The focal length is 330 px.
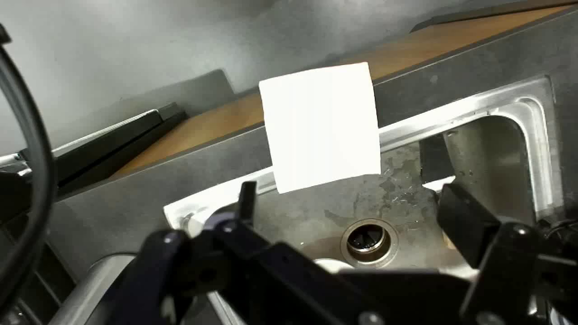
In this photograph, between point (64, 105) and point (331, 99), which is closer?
point (331, 99)

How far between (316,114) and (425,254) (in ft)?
1.348

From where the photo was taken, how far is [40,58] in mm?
1171

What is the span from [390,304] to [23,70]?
4.963ft

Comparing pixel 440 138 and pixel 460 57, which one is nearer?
pixel 460 57

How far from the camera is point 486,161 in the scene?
542 mm

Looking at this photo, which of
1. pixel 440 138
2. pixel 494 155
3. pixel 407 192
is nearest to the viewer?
pixel 494 155

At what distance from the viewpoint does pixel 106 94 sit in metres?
1.220

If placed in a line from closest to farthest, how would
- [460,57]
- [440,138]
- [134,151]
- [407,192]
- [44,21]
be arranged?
[460,57]
[440,138]
[407,192]
[134,151]
[44,21]

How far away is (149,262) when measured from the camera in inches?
3.78

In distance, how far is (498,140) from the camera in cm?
49.3

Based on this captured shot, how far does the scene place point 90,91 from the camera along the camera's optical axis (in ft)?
3.990

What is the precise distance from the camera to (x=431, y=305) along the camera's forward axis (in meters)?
0.084

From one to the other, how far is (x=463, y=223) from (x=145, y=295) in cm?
12.3

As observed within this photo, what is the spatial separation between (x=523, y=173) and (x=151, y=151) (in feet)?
2.320

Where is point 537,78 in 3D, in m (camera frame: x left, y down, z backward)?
(-0.311, -0.106, -0.416)

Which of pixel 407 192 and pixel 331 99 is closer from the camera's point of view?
pixel 331 99

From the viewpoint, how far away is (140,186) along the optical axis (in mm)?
462

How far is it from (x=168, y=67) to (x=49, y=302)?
91.1 centimetres

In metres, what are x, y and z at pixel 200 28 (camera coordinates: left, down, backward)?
(0.311, -0.469, -1.156)

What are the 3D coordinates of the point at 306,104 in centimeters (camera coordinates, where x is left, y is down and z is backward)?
(-2.2, -7.6, -42.7)

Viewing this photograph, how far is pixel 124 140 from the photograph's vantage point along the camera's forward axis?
2.574 ft

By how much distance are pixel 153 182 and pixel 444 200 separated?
1.315 ft
